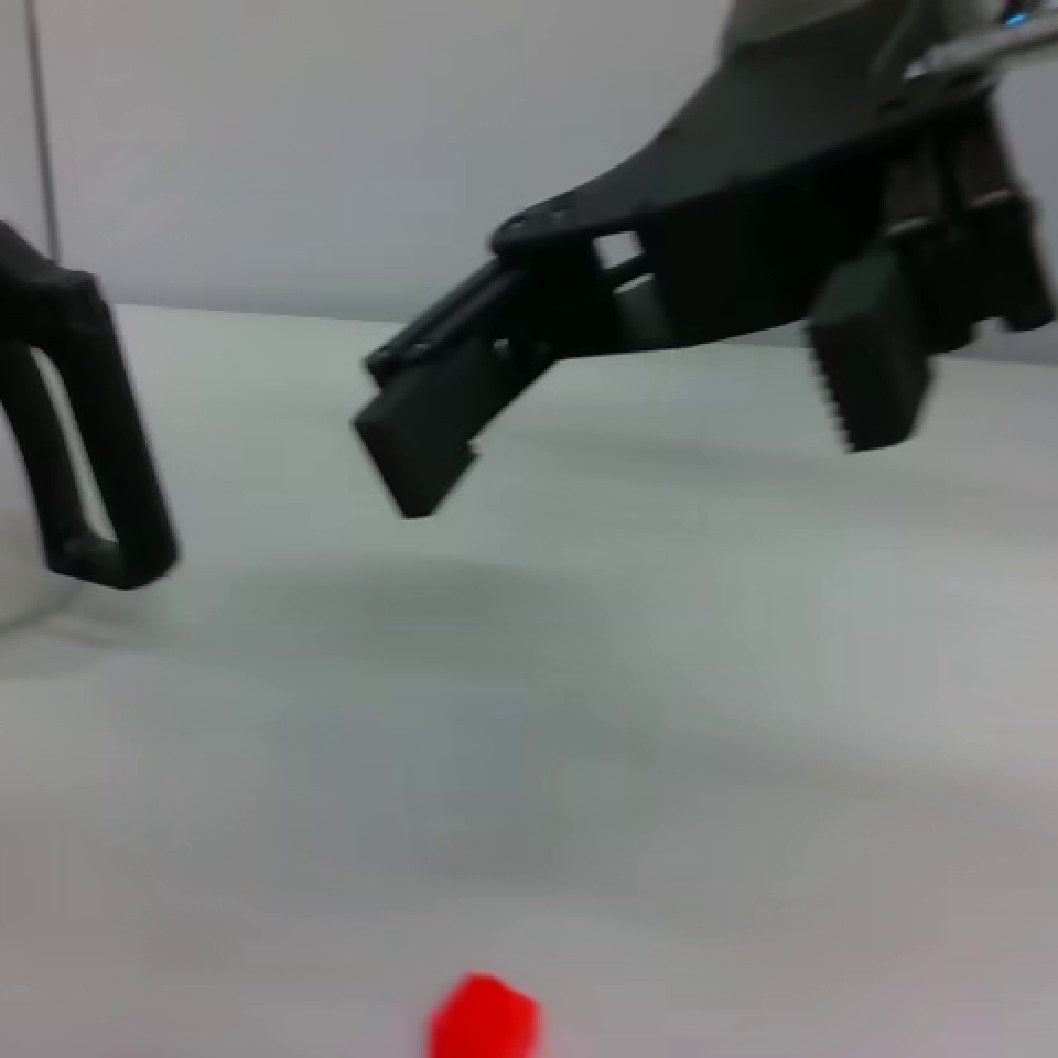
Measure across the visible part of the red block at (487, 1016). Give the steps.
Real size ≈ 2.1 cm
Endpoints: (433, 1016), (543, 1016)
Apparent size = 543 − 433 = 110 px
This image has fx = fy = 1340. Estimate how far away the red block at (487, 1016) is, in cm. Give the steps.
Depth = focal length × real size ÷ apparent size = 1340 × 2.1 ÷ 110 = 25.6 cm
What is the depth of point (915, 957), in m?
0.283
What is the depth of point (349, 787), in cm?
33.9
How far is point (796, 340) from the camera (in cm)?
72.5
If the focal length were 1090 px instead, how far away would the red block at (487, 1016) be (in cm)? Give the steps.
Depth = focal length × real size ÷ apparent size = 1090 × 2.1 ÷ 110 = 20.8 cm
